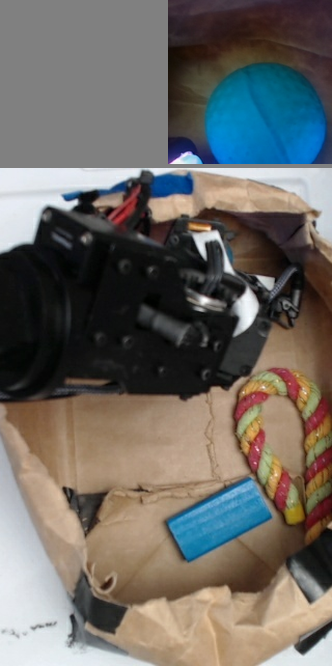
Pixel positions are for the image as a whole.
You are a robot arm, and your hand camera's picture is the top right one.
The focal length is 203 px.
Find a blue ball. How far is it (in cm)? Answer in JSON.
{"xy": [264, 124], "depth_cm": 5.5}
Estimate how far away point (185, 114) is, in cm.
8.8
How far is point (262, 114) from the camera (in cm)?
5.6
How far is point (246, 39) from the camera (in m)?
0.08
